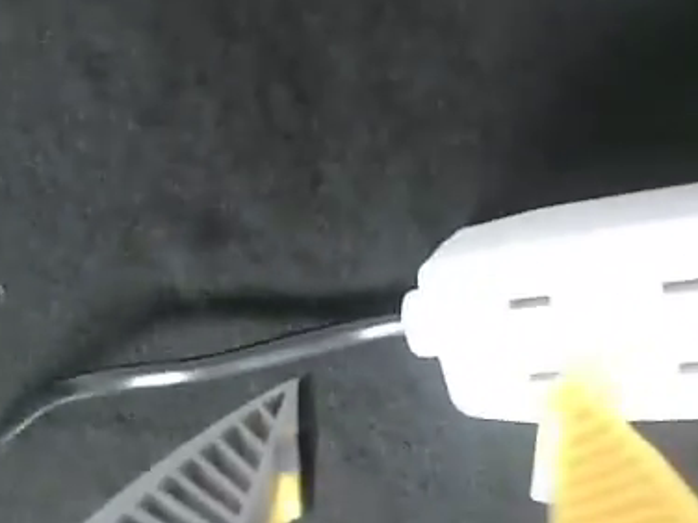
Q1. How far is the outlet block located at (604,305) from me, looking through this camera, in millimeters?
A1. 108 mm

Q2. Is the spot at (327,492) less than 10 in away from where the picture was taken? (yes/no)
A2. Yes

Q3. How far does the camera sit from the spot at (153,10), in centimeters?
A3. 15.5 cm

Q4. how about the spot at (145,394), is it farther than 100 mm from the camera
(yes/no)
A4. Yes

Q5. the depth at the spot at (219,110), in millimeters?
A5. 155 mm

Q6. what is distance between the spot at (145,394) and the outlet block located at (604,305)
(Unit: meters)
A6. 0.115 m

